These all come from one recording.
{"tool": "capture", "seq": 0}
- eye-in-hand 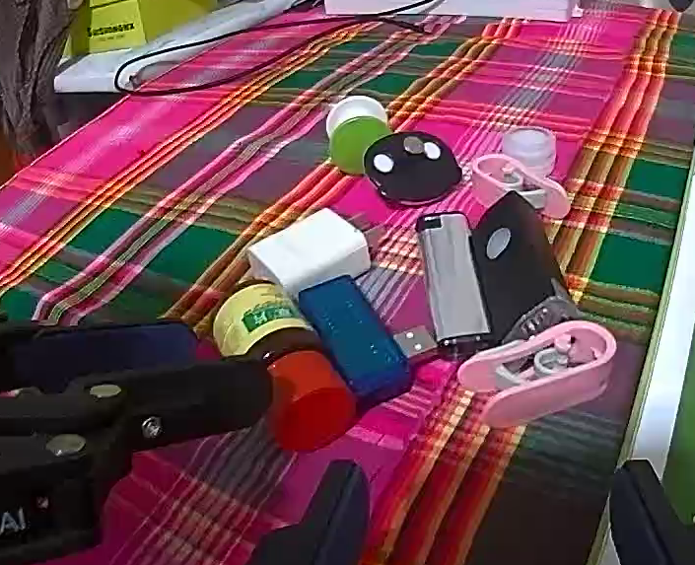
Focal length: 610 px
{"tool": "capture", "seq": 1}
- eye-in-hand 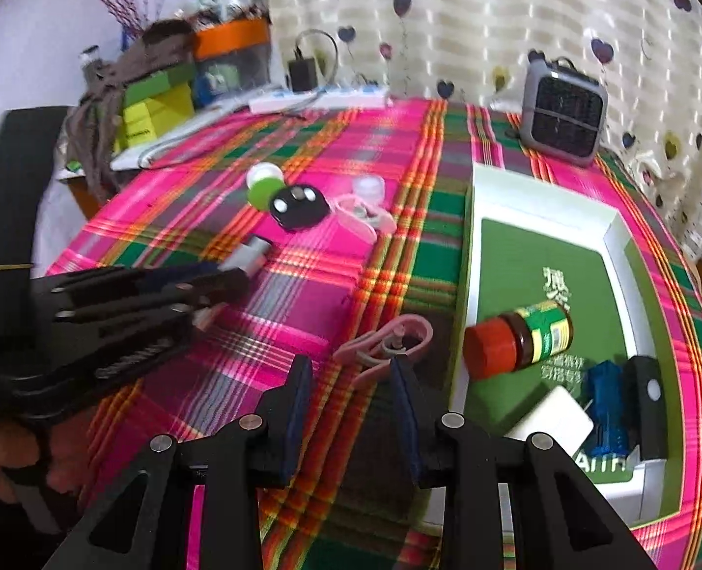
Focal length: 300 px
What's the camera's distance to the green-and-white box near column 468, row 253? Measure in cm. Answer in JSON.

{"estimate_cm": 16.2}

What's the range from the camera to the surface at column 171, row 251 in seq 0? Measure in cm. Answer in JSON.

{"estimate_cm": 29.3}

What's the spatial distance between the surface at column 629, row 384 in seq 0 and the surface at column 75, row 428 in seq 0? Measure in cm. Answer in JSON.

{"estimate_cm": 16.6}

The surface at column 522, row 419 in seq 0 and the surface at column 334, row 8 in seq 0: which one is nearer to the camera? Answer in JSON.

{"estimate": "surface at column 522, row 419 in seq 0"}

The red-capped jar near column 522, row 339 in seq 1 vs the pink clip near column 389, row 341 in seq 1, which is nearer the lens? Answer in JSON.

{"estimate": "red-capped jar"}

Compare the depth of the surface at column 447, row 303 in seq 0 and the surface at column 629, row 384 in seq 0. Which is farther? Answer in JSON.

{"estimate": "surface at column 447, row 303 in seq 0"}

